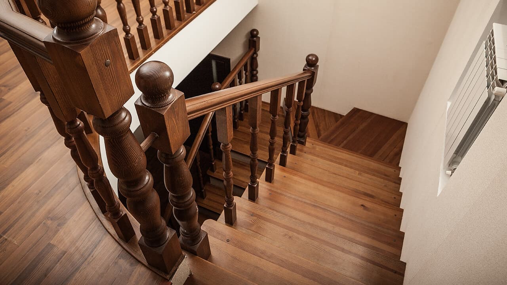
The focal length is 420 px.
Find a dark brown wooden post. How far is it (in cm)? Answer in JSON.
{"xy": [170, 148], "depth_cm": 172.6}
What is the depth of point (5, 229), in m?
2.41
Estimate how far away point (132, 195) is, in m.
1.70
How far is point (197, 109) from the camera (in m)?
1.88
